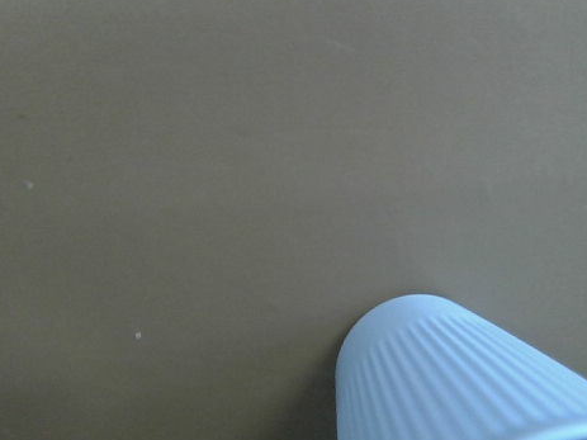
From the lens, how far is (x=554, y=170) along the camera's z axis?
19.1 cm

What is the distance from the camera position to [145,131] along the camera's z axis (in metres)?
0.194

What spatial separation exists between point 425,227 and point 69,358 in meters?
0.131

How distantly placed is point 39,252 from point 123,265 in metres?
0.028

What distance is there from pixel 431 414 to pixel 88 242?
0.125m

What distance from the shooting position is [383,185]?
0.638ft

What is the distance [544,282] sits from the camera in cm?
19.9

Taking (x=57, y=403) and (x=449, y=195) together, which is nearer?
(x=449, y=195)

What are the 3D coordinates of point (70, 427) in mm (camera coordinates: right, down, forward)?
(-80, 74, 217)

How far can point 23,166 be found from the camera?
7.80 inches

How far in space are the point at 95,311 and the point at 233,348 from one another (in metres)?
0.049

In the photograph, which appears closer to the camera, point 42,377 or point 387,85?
point 387,85

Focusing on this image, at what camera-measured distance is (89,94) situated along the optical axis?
0.192 m

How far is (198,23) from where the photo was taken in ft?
0.611

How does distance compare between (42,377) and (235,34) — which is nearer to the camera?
(235,34)

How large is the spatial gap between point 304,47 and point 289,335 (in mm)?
97

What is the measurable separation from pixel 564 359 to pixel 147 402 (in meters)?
0.150

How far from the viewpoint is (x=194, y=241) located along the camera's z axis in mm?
201

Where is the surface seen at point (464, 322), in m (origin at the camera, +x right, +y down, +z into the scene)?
(0.056, 0.034, 0.191)

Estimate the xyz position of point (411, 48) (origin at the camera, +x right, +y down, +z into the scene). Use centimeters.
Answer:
(3.7, -5.4, 18.5)

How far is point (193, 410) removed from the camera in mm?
214
